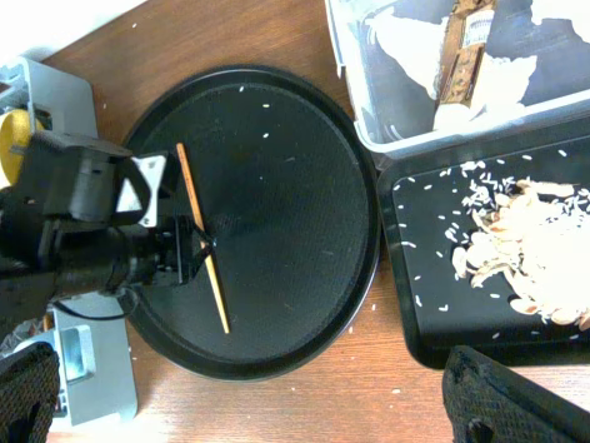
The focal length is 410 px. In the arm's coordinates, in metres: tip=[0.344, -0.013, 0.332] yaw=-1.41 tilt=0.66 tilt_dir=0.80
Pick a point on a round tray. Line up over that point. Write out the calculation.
Round tray: at (279, 160)
Spot straight below the gripper: (393, 280)
Error right in the picture ~ -0.120 m
Error up in the picture ~ 0.129 m
Picture right, in the arm's axes = (cos(yaw), sin(yaw)) = (cos(-1.41), sin(-1.41)) = (0.160, -0.987)
Picture up, in the arm's axes = (-sin(yaw), cos(yaw)) = (0.987, 0.160)
Move = error right * picture right + error up * picture up = -0.120 * (0.160, -0.987) + 0.129 * (0.987, 0.160) = (0.108, 0.139) m
New position = tip + move = (0.344, -0.013) + (0.108, 0.139) = (0.452, 0.126) m
Distance to move = sqrt(0.108**2 + 0.139**2) = 0.176 m
Lined up already (within 0.02 m)? 0.176 >= 0.02, so no
